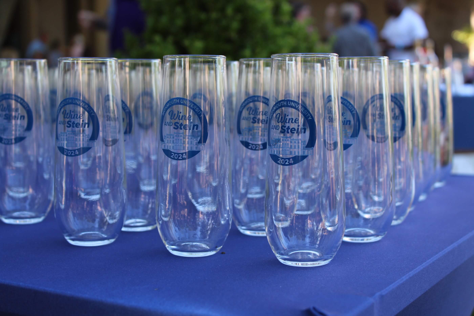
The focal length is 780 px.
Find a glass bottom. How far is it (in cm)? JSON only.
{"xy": [192, 249], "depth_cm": 58.4}
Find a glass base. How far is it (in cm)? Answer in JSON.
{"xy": [304, 258], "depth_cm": 55.8}
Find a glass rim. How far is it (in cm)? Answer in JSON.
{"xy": [304, 55], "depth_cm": 54.3}
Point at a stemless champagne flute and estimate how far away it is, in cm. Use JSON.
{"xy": [304, 159], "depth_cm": 54.7}
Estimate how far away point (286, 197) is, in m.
0.554
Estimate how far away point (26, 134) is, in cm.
68.9
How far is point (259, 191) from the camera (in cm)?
66.6
